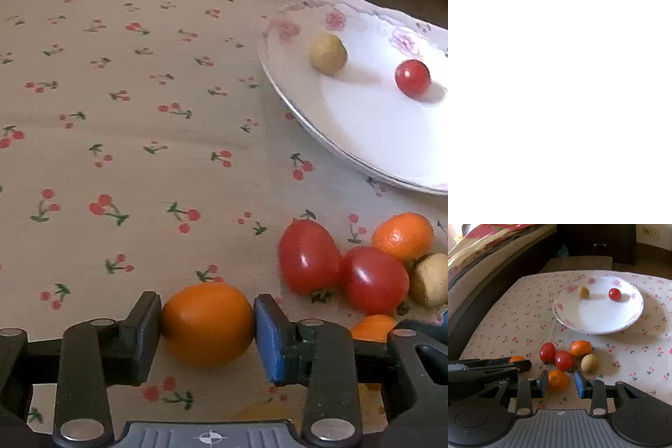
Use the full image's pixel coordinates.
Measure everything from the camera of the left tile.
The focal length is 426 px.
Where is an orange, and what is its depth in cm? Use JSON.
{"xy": [206, 323], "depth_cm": 13.8}
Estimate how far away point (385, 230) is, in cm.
20.2
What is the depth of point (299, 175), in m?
0.237
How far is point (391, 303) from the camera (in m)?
0.182
